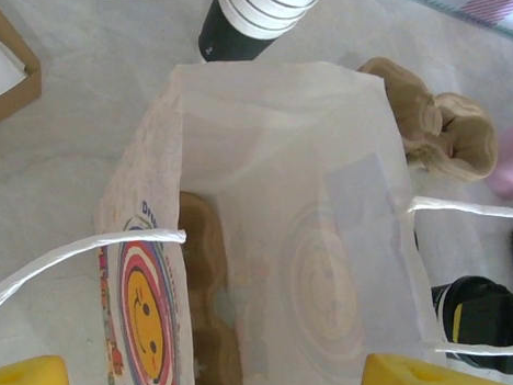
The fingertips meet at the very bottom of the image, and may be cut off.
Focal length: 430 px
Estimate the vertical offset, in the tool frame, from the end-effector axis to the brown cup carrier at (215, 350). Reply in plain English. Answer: The gripper's vertical error to the brown cup carrier at (215, 350), expressed in its own frame, is 20.9 centimetres down.
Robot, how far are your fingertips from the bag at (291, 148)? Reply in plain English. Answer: Measured from the fingertips, the bag is 22.1 centimetres away.
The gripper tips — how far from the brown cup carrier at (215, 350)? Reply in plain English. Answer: Distance from the claw tips to the brown cup carrier at (215, 350) is estimated at 31.1 centimetres.
